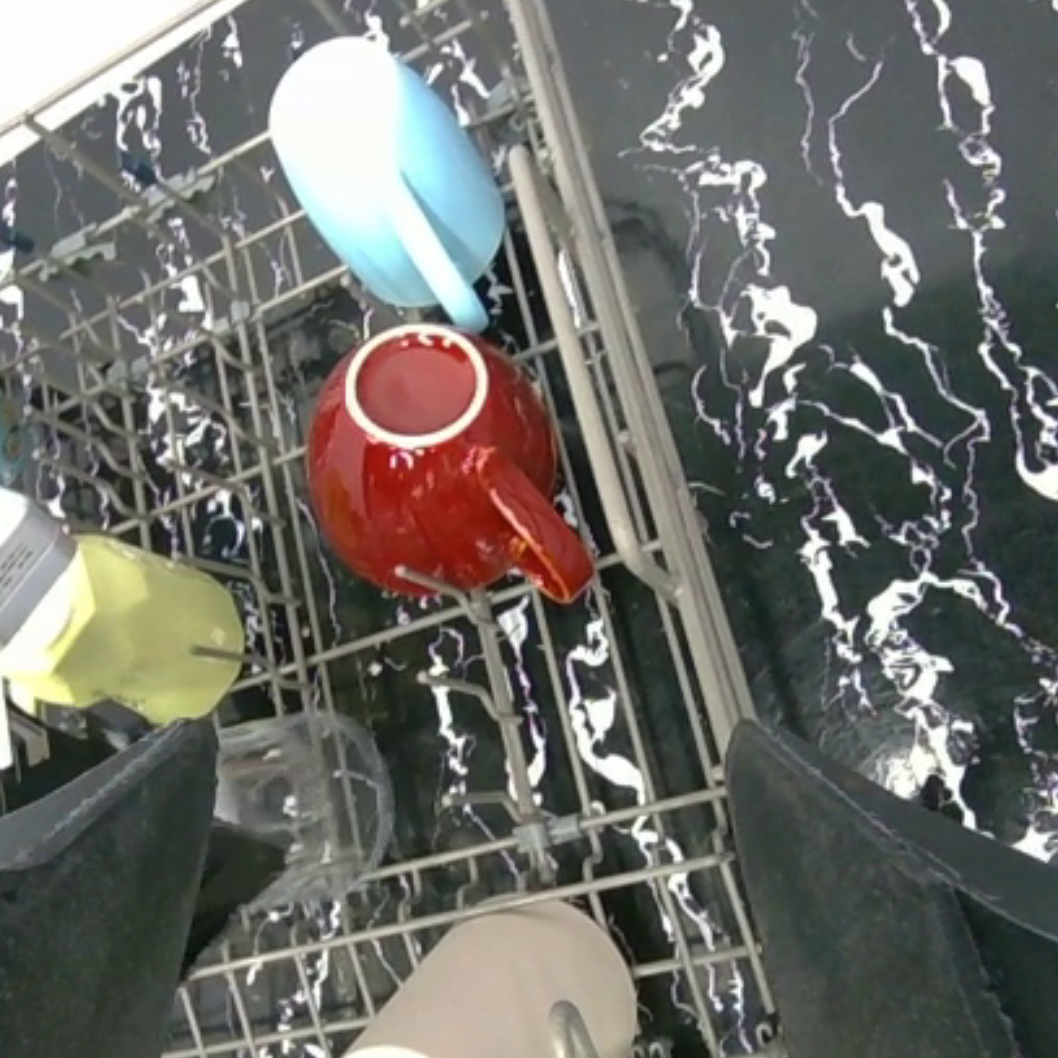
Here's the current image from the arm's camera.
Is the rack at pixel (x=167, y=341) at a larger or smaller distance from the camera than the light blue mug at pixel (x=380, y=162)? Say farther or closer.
Farther
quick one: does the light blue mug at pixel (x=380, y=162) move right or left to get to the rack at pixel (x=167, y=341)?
Left
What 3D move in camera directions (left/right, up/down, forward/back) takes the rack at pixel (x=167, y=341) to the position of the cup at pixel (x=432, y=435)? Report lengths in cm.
17.4 cm to the right / 10.0 cm down / 23.8 cm back
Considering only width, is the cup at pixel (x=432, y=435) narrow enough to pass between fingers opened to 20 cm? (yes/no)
Yes
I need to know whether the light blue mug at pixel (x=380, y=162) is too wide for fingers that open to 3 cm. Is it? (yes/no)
Yes
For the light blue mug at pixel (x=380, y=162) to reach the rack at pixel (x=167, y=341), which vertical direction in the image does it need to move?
Down
